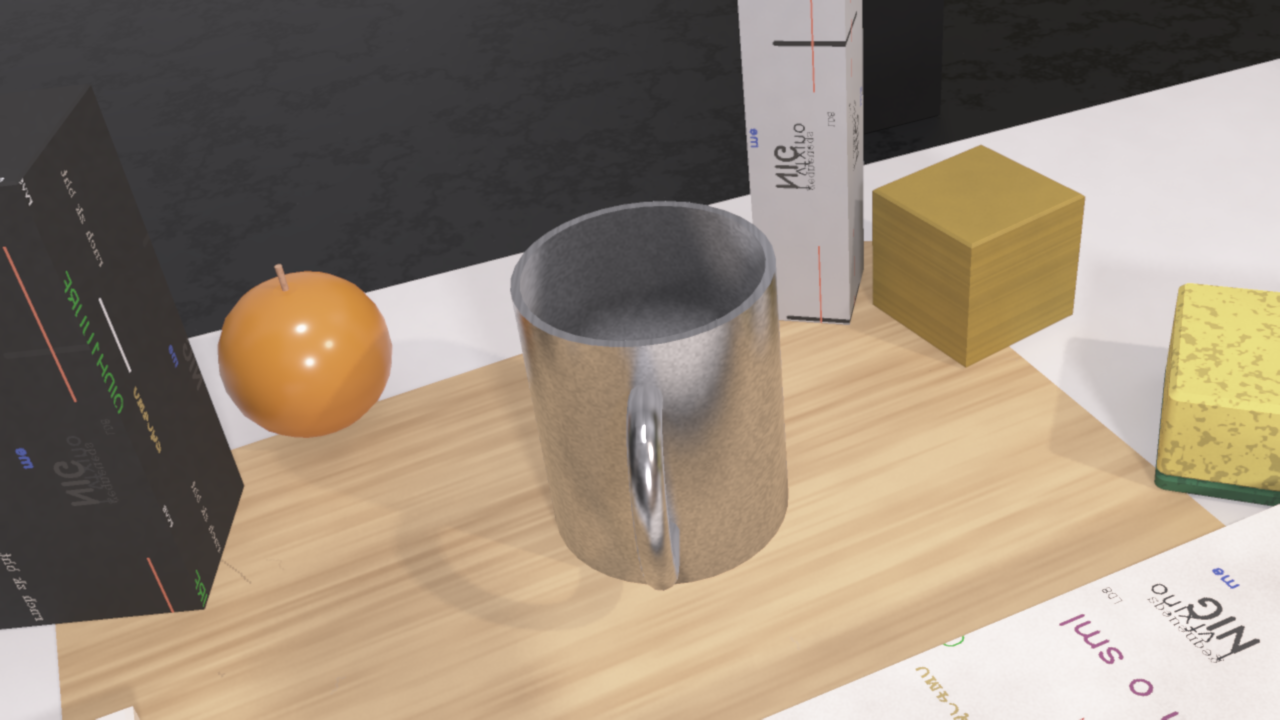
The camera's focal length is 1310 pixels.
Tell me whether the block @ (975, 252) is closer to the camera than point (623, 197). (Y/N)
Y
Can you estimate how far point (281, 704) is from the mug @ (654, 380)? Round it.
15 cm
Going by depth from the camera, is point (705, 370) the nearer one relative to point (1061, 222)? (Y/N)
Y
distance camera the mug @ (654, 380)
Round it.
38 cm
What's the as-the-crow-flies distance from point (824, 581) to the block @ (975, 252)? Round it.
13 cm
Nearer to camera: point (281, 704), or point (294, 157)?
point (281, 704)
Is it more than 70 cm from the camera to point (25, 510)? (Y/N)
N
